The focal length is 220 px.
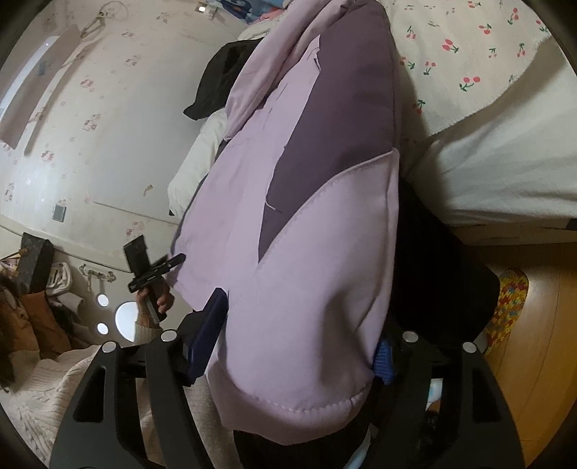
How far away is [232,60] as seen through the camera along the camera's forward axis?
30.40 inches

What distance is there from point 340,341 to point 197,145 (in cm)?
101.6

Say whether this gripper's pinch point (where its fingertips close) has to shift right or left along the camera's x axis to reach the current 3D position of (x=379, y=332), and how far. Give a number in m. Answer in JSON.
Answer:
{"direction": "right", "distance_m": 0.037}

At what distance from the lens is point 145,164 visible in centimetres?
102.6

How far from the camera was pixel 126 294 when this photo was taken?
99.1 centimetres

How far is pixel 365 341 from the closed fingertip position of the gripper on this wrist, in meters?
0.060

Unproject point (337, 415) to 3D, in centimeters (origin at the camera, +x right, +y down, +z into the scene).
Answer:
(2.0, 7.3, 6.6)

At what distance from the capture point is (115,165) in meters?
0.933

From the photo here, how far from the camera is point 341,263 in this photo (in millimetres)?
80

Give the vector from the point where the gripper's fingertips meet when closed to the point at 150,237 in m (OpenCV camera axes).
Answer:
(-0.769, -0.019, 0.943)

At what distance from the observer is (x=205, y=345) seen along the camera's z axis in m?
0.080

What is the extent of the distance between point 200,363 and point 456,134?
20.0 centimetres

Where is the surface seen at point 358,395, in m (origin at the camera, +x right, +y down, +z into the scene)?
(0.029, 0.067, 0.070)

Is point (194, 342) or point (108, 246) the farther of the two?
point (108, 246)

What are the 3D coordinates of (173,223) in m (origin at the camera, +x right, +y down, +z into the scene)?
(-0.648, -0.062, 1.134)

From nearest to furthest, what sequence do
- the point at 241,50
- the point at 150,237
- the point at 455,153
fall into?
1. the point at 455,153
2. the point at 241,50
3. the point at 150,237

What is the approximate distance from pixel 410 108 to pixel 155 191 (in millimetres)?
1266

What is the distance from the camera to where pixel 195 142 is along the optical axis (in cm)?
92.3

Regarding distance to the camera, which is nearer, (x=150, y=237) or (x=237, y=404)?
(x=237, y=404)

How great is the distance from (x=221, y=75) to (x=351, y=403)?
1116mm

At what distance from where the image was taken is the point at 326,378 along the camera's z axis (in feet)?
0.227

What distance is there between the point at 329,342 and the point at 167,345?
0.061 metres

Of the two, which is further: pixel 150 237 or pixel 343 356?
pixel 150 237

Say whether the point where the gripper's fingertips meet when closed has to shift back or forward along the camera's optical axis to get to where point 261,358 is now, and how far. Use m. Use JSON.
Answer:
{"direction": "back", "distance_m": 0.049}

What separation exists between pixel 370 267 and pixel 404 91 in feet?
0.486

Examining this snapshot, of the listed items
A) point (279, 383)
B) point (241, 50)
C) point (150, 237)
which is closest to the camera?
point (279, 383)

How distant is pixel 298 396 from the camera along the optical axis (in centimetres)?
6.8
